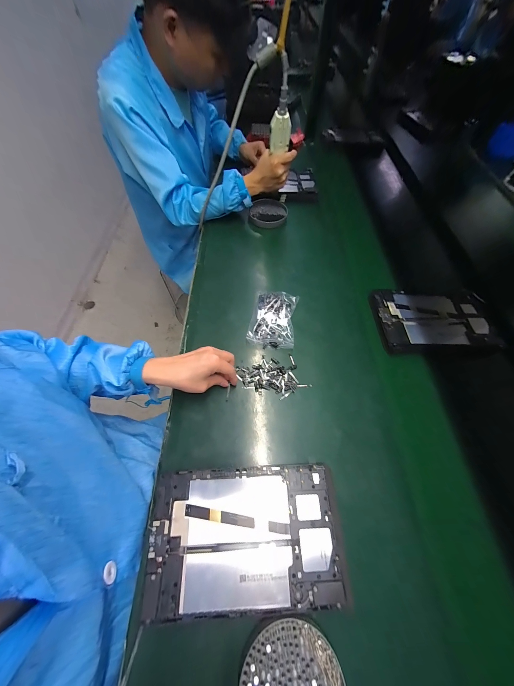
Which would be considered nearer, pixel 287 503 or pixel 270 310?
pixel 287 503

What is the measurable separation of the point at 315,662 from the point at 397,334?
0.491 meters

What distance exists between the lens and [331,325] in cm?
49.5

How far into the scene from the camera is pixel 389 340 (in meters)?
0.463

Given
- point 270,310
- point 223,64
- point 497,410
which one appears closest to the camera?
point 270,310

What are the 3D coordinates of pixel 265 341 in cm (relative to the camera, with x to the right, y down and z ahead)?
(1.7, -0.2, 46.1)

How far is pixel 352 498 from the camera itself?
338mm

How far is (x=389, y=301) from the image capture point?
51.0 cm

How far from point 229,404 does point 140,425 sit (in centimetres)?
19.6

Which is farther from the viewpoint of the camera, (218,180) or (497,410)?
(497,410)

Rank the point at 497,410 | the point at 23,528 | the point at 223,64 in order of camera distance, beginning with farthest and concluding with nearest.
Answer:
1. the point at 497,410
2. the point at 223,64
3. the point at 23,528

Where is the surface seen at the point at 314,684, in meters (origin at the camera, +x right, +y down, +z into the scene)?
(0.064, 0.377, 0.249)

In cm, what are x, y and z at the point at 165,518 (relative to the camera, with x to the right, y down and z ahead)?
(-12.3, 23.5, 30.2)

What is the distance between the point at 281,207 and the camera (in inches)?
26.74

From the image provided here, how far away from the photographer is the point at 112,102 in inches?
19.11

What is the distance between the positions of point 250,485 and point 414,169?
1645 millimetres

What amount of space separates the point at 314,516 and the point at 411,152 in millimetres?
1608

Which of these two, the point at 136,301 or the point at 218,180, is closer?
the point at 218,180

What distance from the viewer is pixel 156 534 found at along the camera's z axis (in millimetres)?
292

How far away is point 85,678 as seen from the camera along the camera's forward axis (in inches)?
8.70

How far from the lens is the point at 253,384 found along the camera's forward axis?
1.383ft

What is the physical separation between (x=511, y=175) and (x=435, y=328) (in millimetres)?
940

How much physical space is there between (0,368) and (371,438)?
0.476 metres
